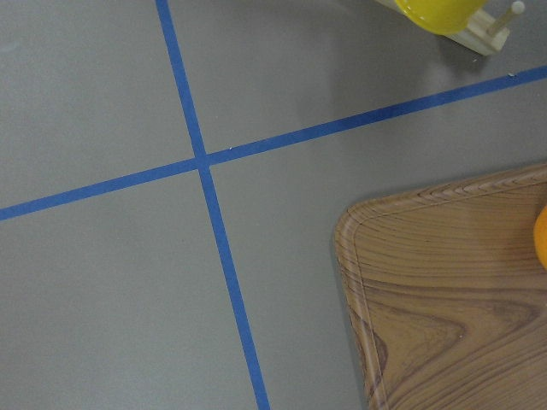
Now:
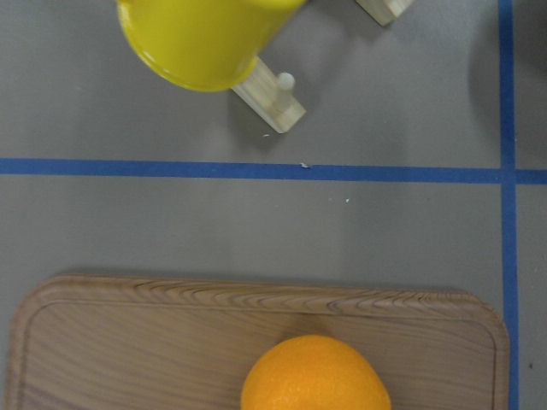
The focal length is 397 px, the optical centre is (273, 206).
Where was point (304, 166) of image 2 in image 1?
[512, 75]
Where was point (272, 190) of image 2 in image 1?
[491, 100]
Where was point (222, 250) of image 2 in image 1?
[467, 155]
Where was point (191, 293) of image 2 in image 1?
[461, 188]
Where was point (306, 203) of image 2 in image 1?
[520, 103]
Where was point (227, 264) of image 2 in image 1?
[474, 164]
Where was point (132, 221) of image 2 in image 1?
[395, 152]
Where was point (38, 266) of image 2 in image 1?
[337, 202]
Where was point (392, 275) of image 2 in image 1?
out of view
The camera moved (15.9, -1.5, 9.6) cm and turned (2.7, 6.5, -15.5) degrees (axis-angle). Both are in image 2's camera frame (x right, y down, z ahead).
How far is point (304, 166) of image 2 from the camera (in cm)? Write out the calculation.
Same point in image 1: (512, 75)
Lens distortion: small
With the camera's turn undone = (512, 75) rotated by (-2.7, -6.5, 15.5) degrees = (474, 160)
Shift in x = 474 - 304 = 170 px
Pixels from centre = 474 - 273 = 201 px
Depth = (focal length · move right - pixels from centre · move ahead) / shift = (397 · 15.9 - 201 · 9.6) / 170 = (6312.3 - 1929.6) / 170 = 4382.7 / 170 = 25.8 cm
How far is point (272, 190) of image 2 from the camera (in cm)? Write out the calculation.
Same point in image 1: (491, 100)
Lens distortion: small
With the camera's turn undone = (491, 100) rotated by (-2.7, -6.5, 15.5) degrees = (451, 177)
Shift in x = 451 - 272 = 179 px
Pixels from centre = 451 - 273 = 178 px
Depth = (focal length · move right - pixels from centre · move ahead) / shift = (397 · 15.9 - 178 · 9.6) / 179 = (6312.3 - 1708.8) / 179 = 4603.5 / 179 = 25.7 cm
